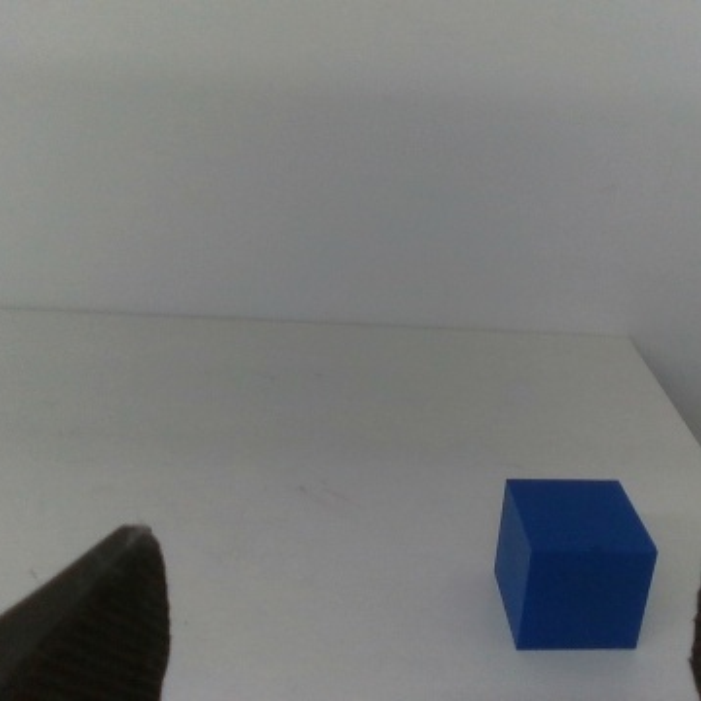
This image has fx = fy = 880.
How far left or right should I steer the arm to line up with the blue cube in cm? Just the number. Positive means right.
6.3
how far ahead of the gripper tips is the blue cube along its axis
Use cm. Just the number.
18.7
